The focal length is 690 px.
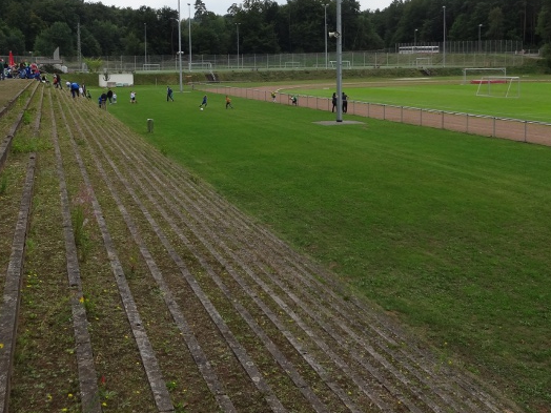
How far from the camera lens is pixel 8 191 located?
503 inches

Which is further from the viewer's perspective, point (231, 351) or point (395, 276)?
point (395, 276)

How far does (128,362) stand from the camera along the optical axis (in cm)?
649

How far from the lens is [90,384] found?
19.2ft

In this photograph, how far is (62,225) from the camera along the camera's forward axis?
10958 mm

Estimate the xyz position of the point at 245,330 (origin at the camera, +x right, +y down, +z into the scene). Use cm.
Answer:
(-34, 142, 785)

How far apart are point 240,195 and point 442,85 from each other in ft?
213

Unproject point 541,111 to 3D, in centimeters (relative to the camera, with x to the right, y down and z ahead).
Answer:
(1648, -588, 4291)

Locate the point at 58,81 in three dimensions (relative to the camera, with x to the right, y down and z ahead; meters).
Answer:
(-20.32, -11.71, 63.76)

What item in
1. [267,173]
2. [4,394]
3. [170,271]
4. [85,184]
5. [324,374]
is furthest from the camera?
[267,173]

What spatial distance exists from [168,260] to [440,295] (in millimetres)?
4150

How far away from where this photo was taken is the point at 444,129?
1267 inches

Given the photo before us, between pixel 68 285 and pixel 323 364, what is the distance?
3187mm

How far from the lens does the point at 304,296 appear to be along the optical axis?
32.2 feet

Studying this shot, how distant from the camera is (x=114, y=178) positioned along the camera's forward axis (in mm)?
17311

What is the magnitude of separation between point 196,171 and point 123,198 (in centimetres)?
669

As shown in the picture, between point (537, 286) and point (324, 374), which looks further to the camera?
point (537, 286)

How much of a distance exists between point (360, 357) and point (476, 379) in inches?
54.1

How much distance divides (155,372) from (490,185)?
1428cm

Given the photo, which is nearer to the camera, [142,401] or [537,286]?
[142,401]

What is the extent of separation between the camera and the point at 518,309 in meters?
10.0

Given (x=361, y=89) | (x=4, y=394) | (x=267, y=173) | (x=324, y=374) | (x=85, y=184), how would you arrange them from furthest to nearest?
(x=361, y=89)
(x=267, y=173)
(x=85, y=184)
(x=324, y=374)
(x=4, y=394)

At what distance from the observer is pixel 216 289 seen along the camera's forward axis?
923cm
